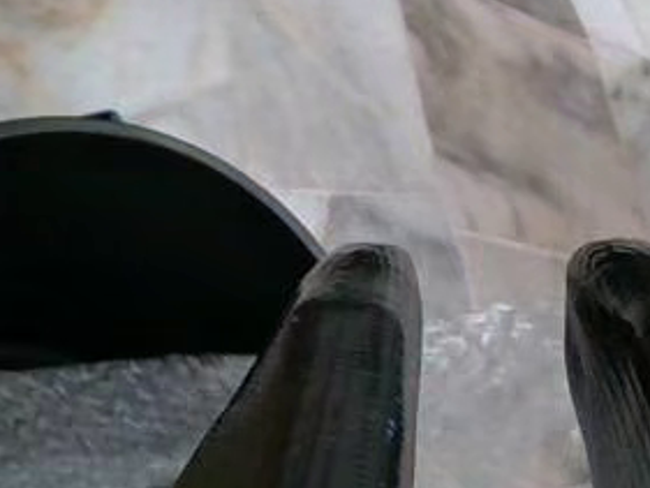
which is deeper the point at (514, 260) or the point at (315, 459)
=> the point at (514, 260)
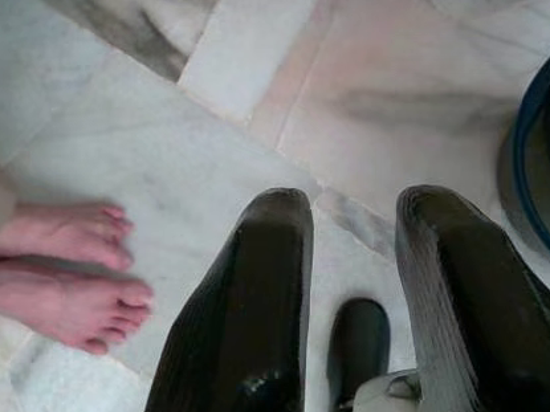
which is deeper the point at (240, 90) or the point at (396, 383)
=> the point at (240, 90)
